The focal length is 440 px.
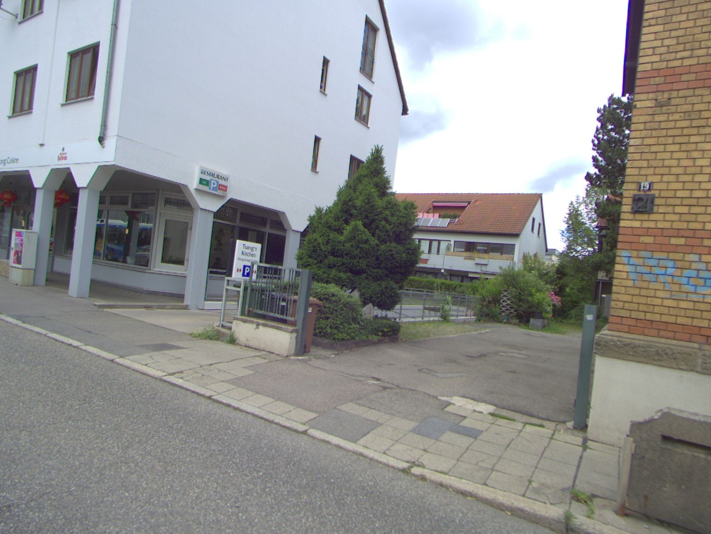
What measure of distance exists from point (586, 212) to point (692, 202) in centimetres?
3830

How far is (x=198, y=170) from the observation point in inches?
466

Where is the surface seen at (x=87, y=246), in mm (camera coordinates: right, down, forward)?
(-6531, -478, 10767)

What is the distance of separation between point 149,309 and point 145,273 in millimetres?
2691

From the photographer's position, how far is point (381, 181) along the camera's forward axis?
414 inches

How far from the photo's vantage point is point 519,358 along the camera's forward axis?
32.2 feet

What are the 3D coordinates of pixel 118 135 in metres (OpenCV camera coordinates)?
(-5.38, -2.87, 10.10)

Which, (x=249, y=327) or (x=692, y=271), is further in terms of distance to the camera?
(x=249, y=327)

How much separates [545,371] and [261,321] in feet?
18.0

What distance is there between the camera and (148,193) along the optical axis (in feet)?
45.3

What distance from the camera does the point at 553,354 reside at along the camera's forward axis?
11.5m

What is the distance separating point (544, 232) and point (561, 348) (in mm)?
32165

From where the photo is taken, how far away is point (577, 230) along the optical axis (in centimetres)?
3761

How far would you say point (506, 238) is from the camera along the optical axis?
35128mm

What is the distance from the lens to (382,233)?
32.1ft

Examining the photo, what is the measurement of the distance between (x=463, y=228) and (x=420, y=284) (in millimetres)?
6252

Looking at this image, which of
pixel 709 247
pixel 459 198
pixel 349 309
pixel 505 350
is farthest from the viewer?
pixel 459 198

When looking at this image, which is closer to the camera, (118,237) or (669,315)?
(669,315)

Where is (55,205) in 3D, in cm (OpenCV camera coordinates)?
(-963, -189, 1424)

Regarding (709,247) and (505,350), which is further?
(505,350)

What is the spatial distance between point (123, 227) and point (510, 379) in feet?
70.3

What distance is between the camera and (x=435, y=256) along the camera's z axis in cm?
3674

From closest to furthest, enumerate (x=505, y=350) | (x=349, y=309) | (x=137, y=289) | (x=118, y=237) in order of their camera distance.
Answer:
(x=349, y=309) < (x=505, y=350) < (x=137, y=289) < (x=118, y=237)
